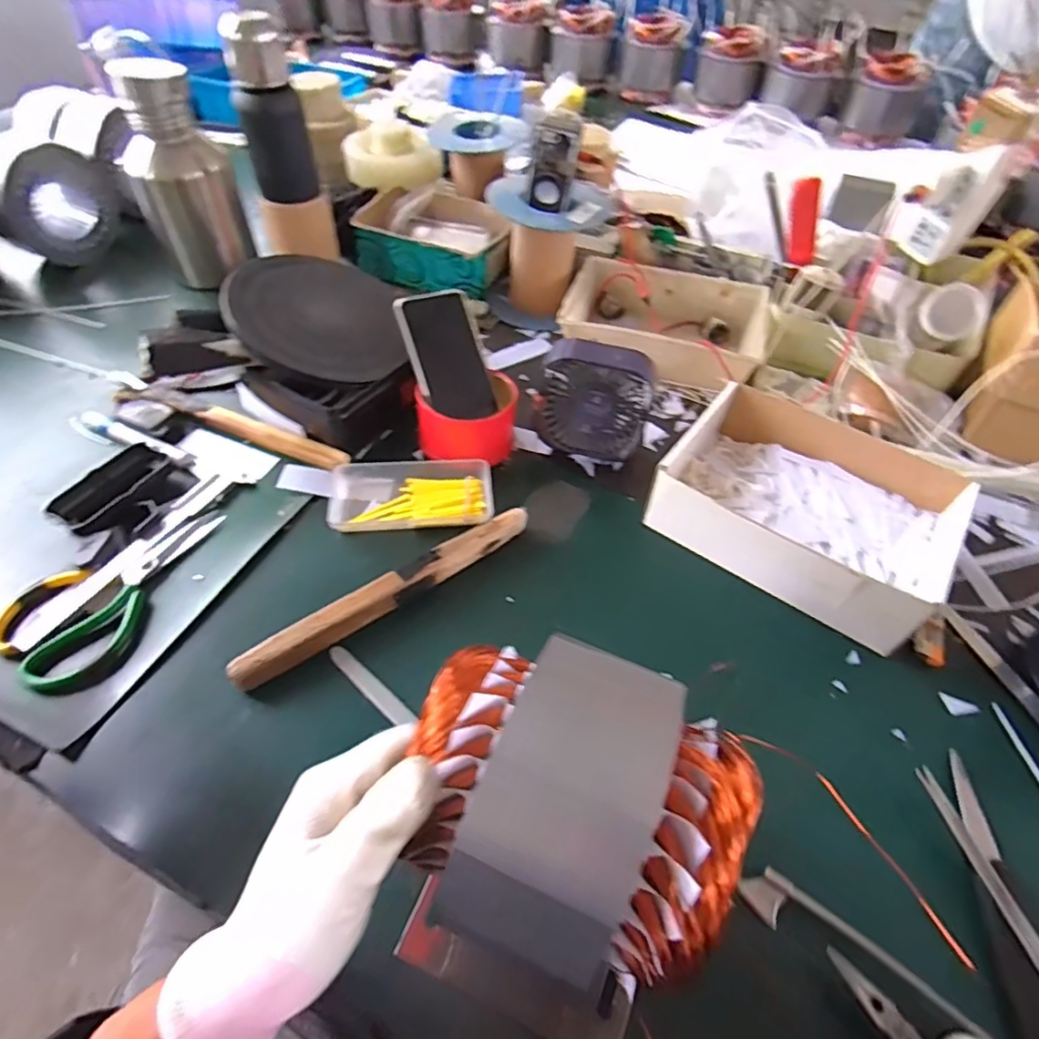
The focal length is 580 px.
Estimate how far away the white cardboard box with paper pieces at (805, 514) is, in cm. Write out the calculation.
Edges: (665, 454), (948, 596)
Physical size across the line of sight ≈ 30.4 cm
Size in pixels = √((948 − 665)² + (596 − 454)²) = 317 px
Distance from the camera = focal length × physical size / size in pixels = 580 × 30.4 / 317 = 55.6 cm
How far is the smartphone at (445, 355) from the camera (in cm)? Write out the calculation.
Edges: (427, 293), (468, 420)
Physical size across the line of sight ≈ 14.2 cm
Size in pixels = √((468 − 427)² + (420 − 293)²) = 133 px
Distance from the camera = focal length × physical size / size in pixels = 580 × 14.2 / 133 = 61.9 cm
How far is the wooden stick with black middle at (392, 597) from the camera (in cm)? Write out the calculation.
Edges: (230, 680), (527, 516)
Physical size across the line of sight ≈ 29.5 cm
Size in pixels = √((527 − 230)² + (680 − 516)²) = 339 px
Distance from the camera = focal length × physical size / size in pixels = 580 × 29.5 / 339 = 50.5 cm
